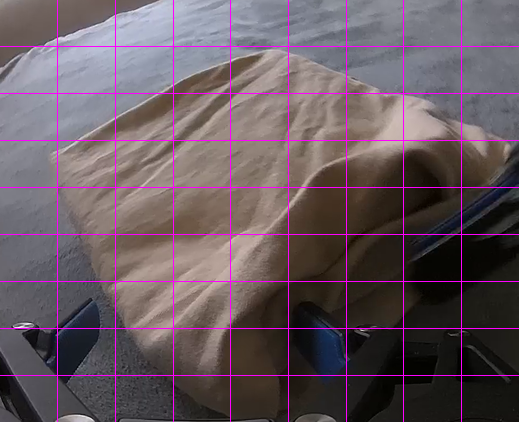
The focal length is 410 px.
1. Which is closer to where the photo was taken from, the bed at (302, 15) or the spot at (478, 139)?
the spot at (478, 139)
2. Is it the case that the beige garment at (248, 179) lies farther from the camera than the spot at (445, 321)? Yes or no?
yes
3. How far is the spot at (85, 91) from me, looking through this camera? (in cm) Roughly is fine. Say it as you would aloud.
forty-eight centimetres
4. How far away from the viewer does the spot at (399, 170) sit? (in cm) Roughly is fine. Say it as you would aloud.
fifteen centimetres
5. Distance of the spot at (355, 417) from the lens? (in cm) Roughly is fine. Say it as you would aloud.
seven centimetres
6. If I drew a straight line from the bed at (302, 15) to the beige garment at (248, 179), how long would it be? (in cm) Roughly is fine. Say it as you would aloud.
thirty-nine centimetres
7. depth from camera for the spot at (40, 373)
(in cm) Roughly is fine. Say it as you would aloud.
seven centimetres
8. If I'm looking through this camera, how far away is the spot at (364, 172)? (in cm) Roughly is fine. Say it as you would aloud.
fifteen centimetres
